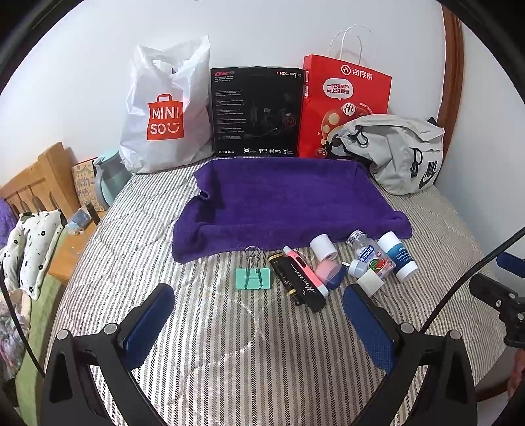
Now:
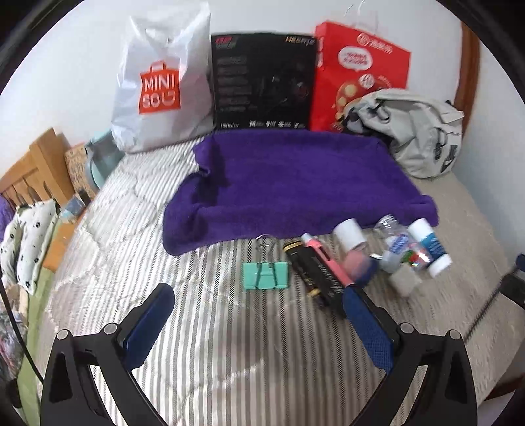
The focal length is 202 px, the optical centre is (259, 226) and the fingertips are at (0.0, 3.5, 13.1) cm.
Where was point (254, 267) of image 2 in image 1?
[244, 272]
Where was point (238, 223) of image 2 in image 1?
[232, 238]
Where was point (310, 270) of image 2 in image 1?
[289, 274]
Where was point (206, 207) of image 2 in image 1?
[207, 225]
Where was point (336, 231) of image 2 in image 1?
[311, 244]
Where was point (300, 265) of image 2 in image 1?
[280, 271]
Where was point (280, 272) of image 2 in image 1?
[264, 276]
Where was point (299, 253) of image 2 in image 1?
[280, 261]
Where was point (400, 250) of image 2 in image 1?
[367, 259]
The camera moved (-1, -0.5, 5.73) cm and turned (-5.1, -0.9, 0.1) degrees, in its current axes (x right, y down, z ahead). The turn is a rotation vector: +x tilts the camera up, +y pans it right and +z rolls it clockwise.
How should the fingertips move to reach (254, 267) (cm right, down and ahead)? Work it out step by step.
Same point in image 1: (244, 272)
Lens distortion: small
Without the rotation = (244, 272) rotated by (5.1, 0.9, -0.1) degrees = (247, 253)
Shift in y = 253 - 267 = -14 px
Pixels from centre = 253 - 226 = 27 px
Depth = (focal length · move down - pixels from centre · move ahead) / shift = (202 · (-0.5) - 27 · 5.73) / (-14) = (-101 - 154.71) / (-14) = -255.71 / (-14) = 18.3 cm
Right of the camera = (x - centre x) · depth / focal length = (254 - 259) · 18.3 / 202 = -0.5 cm
Down from the camera = (y - centre y) · depth / focal length = (267 - 226) · 18.3 / 202 = 3.7 cm
Offset = (right, down, depth) - fingertips = (-0.5, 3.7, 18.3) - (0.0, 3.5, 13.1) = (-0.5, 0.2, 5.2) cm
Is that point where the fingertips would close? no
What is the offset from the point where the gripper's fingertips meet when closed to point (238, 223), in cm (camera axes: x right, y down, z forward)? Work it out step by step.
Same point in image 1: (232, 238)
Lens distortion: small
Without the rotation = (232, 238) rotated by (5.1, 0.9, -0.1) degrees = (235, 220)
Shift in x = 235 - 238 = -3 px, too small to triangulate
Depth ≈ 21.7 cm
Right of the camera = (x - centre x) · depth / focal length = (238 - 259) · 21.7 / 202 = -2.3 cm
Down from the camera = (y - centre y) · depth / focal length = (223 - 226) · 21.7 / 202 = -0.3 cm
Offset = (right, down, depth) - fingertips = (-2.3, -0.3, 21.7) - (0.0, 3.5, 13.1) = (-2.3, -3.8, 8.6) cm
Is that point where the fingertips would close? no
